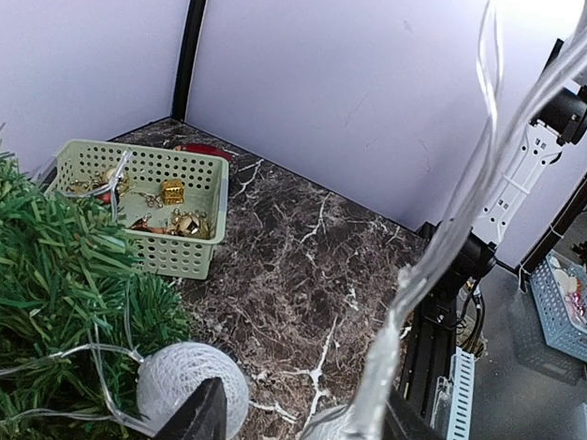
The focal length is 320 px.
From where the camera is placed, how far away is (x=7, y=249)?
0.084 metres

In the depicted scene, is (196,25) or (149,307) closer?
(149,307)

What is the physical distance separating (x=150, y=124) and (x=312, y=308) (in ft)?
2.114

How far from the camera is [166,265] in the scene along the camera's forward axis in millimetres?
394

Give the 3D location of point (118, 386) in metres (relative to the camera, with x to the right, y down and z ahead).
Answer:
(-0.070, 0.067, 0.103)

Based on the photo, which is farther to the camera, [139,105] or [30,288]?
[139,105]

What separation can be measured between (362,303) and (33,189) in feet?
1.487

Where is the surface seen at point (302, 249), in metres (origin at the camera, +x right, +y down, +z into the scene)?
(0.016, 0.049, 0.534)

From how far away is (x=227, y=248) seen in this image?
19.11 inches

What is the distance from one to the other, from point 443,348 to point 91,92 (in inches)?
32.08

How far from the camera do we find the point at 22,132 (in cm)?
42.5

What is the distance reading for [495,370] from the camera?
42.3 centimetres

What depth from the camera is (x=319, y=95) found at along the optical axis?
27.06 inches

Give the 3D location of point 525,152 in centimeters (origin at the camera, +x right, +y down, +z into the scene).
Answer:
(31.8, -9.3, 35.4)

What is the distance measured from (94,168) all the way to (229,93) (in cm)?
41.5

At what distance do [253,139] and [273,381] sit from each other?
622 mm

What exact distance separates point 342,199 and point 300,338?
0.367 metres

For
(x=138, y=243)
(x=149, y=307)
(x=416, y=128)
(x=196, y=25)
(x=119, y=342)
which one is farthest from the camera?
(x=196, y=25)

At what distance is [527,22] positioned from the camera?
0.423 metres

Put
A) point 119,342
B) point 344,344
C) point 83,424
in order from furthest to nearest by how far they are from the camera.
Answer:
1. point 344,344
2. point 119,342
3. point 83,424

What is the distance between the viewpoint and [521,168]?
14.36 inches

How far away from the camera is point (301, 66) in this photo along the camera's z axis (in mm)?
668

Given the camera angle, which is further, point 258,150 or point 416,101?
point 258,150
